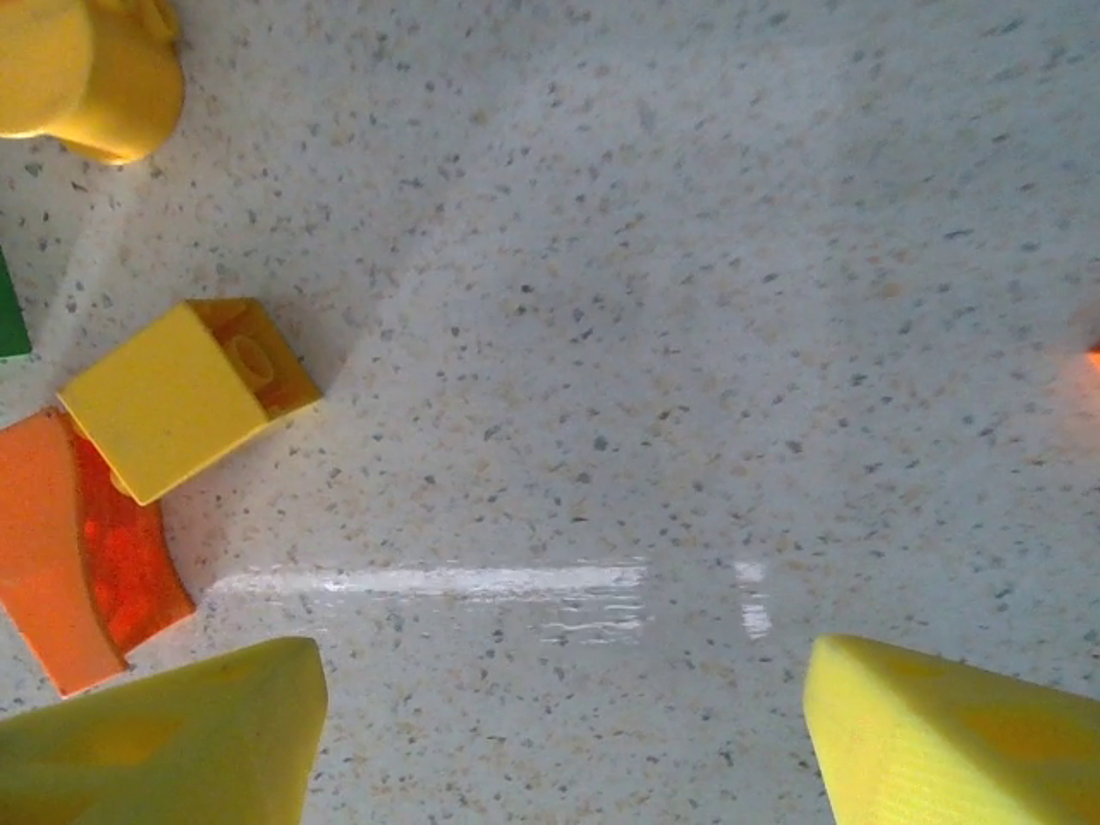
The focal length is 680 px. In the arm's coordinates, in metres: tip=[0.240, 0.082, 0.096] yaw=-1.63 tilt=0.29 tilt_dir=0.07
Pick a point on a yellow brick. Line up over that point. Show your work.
Yellow brick: pixel (181, 394)
Where the gripper would land: (573, 491)
Offset right in the picture ~ -0.085 m
Offset up in the picture ~ 0.031 m
Picture right, in the arm's axes = (cos(yaw), sin(yaw)) = (cos(-1.63), sin(-1.63)) = (-0.059, -0.998)
Picture up, in the arm's axes = (-sin(yaw), cos(yaw)) = (0.998, -0.059)
Move = offset right * picture right + offset up * picture up = -0.085 * (-0.059, -0.998) + 0.031 * (0.998, -0.059) = (0.036, 0.083) m
New position = tip + move = (0.240, 0.082) + (0.036, 0.083) = (0.276, 0.165) m
Length of the move = sqrt(0.036**2 + 0.083**2) = 0.090 m
Already lined up (within 0.02 m)? 0.090 >= 0.02, so no
